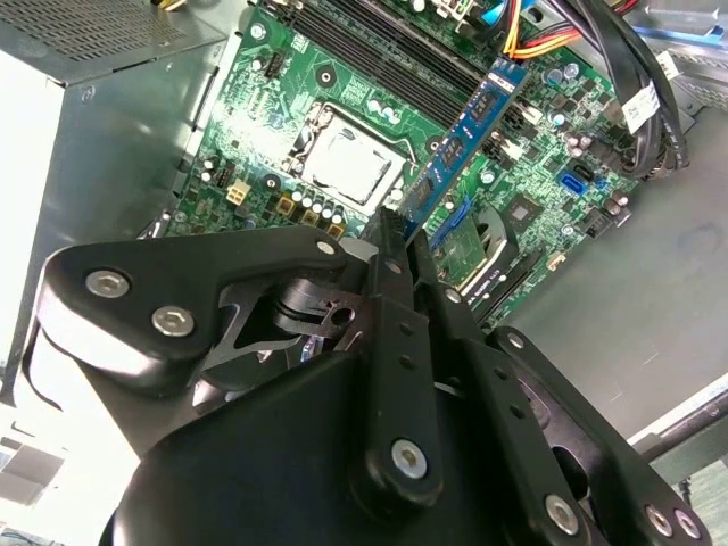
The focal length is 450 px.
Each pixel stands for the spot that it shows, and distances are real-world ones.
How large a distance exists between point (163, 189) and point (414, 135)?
0.541ft

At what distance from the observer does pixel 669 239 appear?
9.42 inches

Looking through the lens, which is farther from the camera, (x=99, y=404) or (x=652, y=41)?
(x=652, y=41)

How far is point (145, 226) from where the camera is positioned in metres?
0.295

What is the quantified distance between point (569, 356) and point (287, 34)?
245 mm

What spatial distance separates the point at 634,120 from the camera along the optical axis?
0.187 metres

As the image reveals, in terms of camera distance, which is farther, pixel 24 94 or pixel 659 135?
pixel 659 135

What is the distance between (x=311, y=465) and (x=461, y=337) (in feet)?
0.188

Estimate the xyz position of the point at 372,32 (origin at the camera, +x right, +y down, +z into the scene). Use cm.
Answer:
(0.5, -12.6, 23.8)

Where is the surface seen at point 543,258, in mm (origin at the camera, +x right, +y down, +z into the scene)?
(123, -7, 306)

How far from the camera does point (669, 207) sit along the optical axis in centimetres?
24.9

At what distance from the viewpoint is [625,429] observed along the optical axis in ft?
0.687

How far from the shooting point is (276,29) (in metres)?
0.244

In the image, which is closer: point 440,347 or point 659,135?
point 440,347

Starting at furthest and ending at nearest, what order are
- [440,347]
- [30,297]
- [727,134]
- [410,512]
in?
[727,134]
[30,297]
[440,347]
[410,512]

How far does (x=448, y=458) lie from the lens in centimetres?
7.8

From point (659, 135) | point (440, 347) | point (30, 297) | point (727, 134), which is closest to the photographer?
point (440, 347)

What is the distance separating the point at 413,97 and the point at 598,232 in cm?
14.4

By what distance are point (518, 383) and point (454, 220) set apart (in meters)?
0.197

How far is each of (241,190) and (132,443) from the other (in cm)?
24.1

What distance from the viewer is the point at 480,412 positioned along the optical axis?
0.284 ft

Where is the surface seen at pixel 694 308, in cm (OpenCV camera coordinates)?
(15.6, 1.9, 20.9)

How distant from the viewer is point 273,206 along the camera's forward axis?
0.987ft
